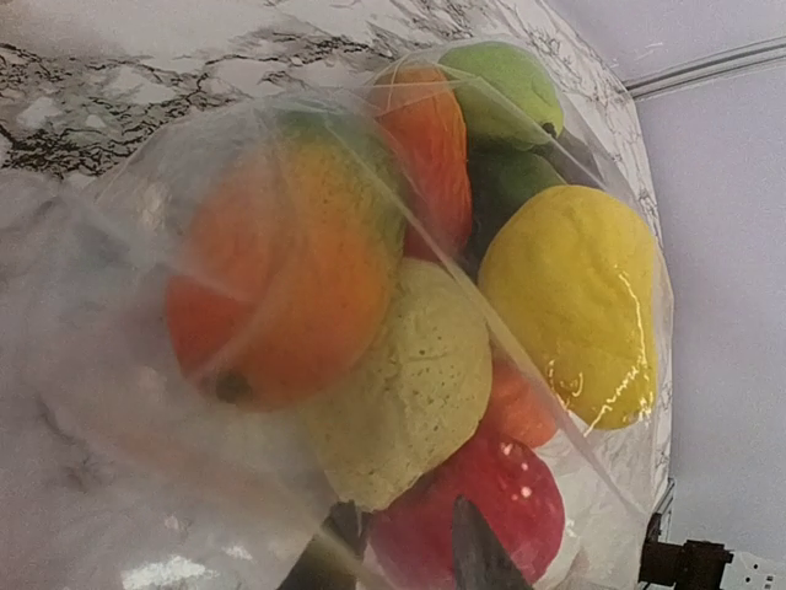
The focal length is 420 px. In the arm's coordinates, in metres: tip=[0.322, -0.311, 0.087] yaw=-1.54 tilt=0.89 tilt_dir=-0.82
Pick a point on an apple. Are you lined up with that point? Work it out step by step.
Apple: at (504, 518)
Going straight down, the gripper lands at: (271, 458)
Offset right in the image ≈ 0.054 m
Offset up in the image ≈ -0.020 m
Image right, in the arm's axes = (cos(yaw), sin(yaw)) = (cos(-1.54), sin(-1.54)) = (0.031, -1.000)
Image up, in the arm's axes = (-sin(yaw), cos(yaw)) = (1.000, 0.031)
Move = offset right × image right + offset up × image up = 0.054 × (0.031, -1.000) + (-0.020) × (1.000, 0.031) = (-0.018, -0.055) m
New position = tip + move = (0.322, -0.311) + (-0.018, -0.055) = (0.304, -0.366) m
Distance to move = √((-0.018)² + (-0.055)²) = 0.058 m
Lined up (within 0.02 m)? 0.058 ≥ 0.02, so no
